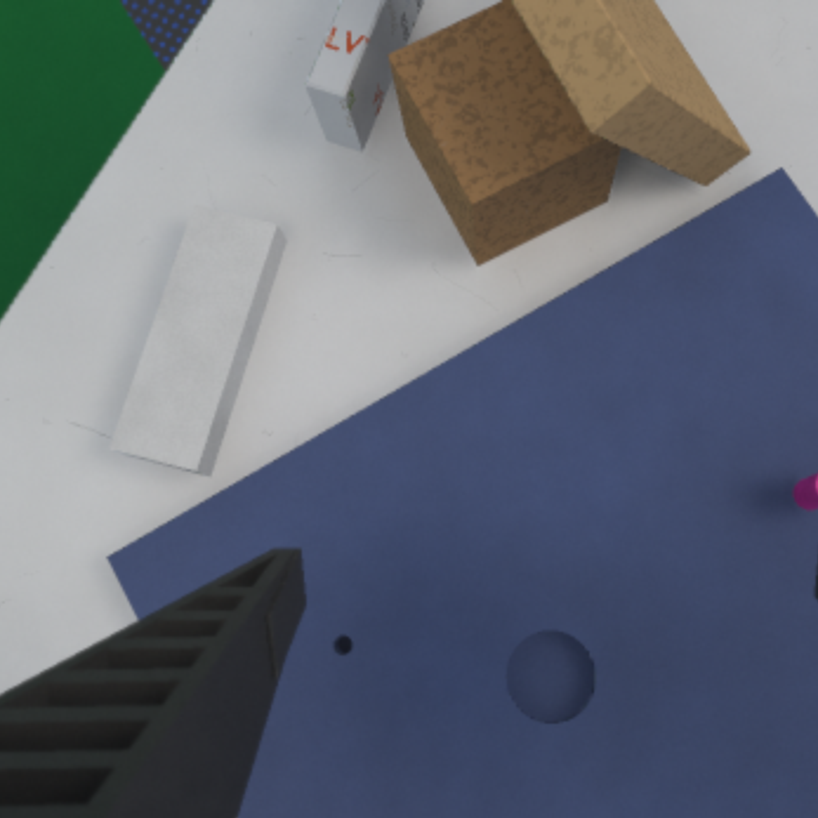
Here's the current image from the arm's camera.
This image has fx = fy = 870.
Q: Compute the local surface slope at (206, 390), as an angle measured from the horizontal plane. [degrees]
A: 1
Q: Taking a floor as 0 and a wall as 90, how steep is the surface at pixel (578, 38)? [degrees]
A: 34
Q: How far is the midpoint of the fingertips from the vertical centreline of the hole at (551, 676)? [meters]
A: 0.024
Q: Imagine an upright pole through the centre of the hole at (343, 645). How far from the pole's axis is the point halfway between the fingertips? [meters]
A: 0.055
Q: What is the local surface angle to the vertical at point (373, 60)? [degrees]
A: 1
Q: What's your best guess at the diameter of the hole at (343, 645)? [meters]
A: 0.005
